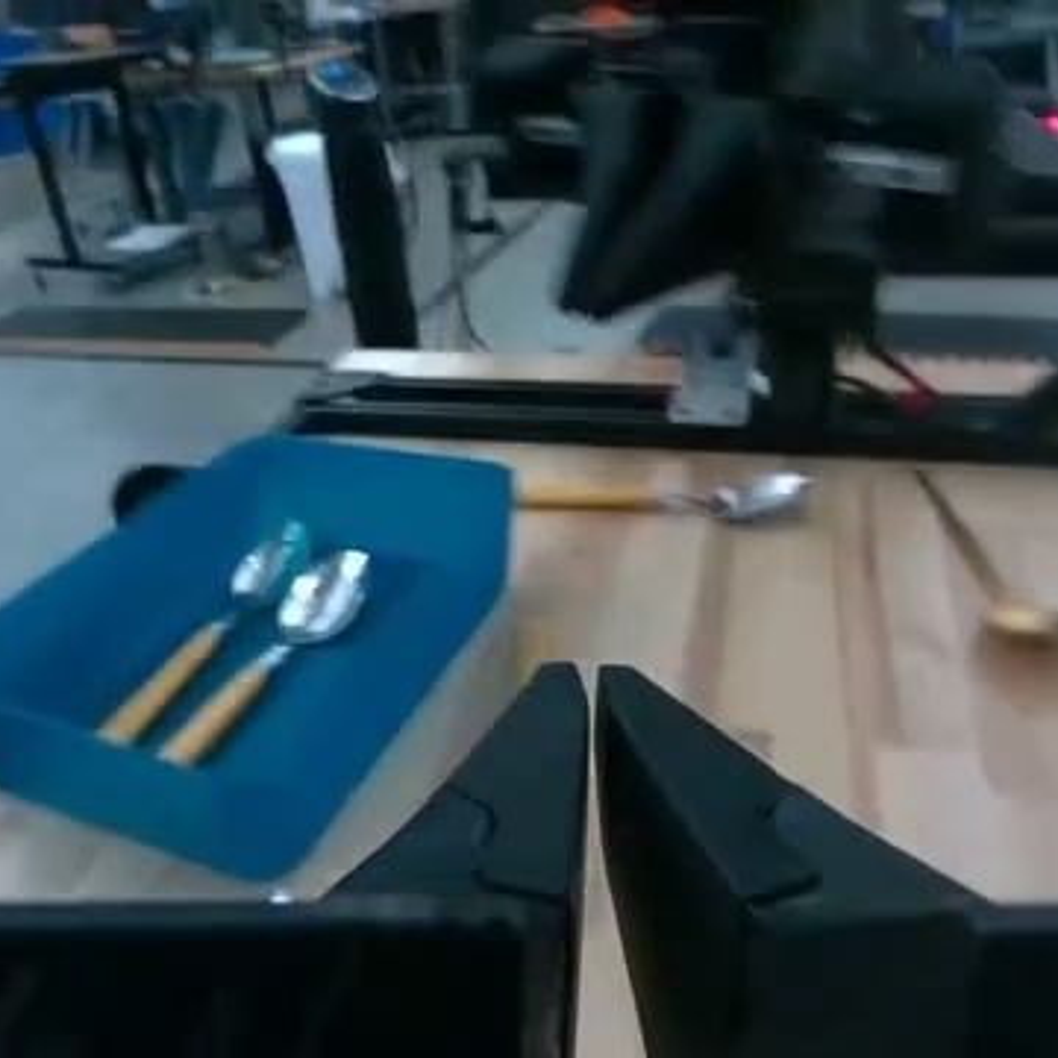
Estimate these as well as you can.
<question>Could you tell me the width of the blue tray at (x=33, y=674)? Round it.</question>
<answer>27 centimeters</answer>
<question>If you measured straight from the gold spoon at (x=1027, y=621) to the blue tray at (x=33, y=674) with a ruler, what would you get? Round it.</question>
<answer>48 centimeters</answer>
